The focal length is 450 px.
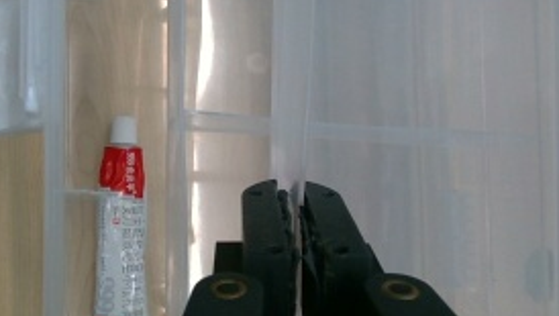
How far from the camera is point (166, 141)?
0.904ft

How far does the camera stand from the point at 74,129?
0.25 metres

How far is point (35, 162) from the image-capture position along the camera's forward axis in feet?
0.79

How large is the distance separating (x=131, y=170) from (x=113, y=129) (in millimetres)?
26

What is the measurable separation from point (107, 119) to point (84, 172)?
0.114 feet

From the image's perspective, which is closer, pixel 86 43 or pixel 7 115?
pixel 7 115

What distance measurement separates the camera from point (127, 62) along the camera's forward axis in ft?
0.89

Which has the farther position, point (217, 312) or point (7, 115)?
point (7, 115)

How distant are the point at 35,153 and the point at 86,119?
1.37 inches

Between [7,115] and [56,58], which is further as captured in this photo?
[7,115]

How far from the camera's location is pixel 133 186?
24.7cm

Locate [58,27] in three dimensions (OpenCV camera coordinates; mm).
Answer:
(-84, -50, 167)

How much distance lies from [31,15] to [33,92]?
0.098ft

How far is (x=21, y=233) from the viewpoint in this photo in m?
0.23

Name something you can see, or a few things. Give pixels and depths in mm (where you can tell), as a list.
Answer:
- small tube (121,245): 242 mm
- thin clear divider (290,98)

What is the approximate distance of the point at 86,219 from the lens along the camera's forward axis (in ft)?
0.82

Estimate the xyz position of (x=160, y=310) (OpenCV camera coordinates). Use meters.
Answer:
(-0.073, 0.094, 0.261)

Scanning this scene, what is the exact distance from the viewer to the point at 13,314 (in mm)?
227
